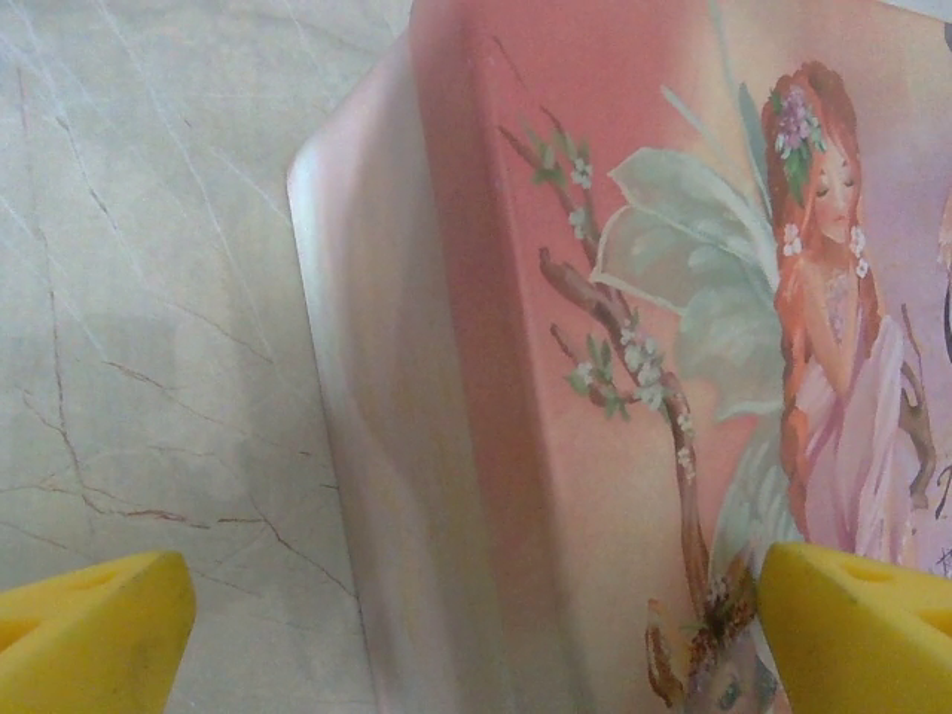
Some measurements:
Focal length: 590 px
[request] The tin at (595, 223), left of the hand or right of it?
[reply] Right.
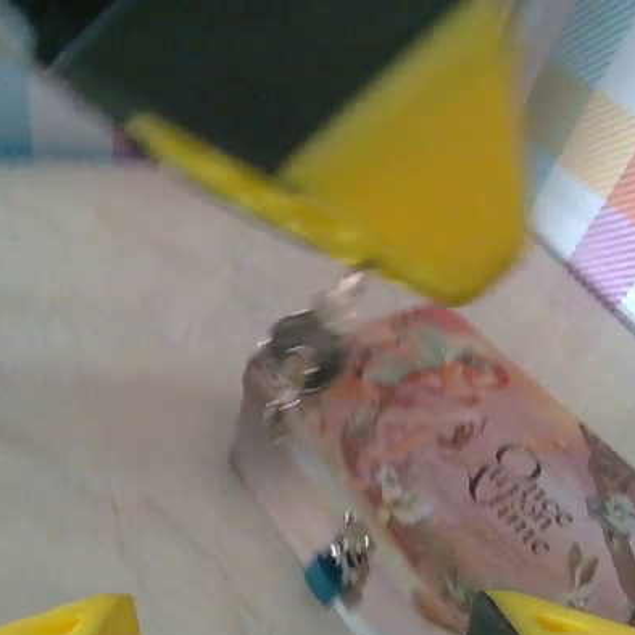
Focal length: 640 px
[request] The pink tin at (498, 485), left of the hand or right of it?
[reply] Right.
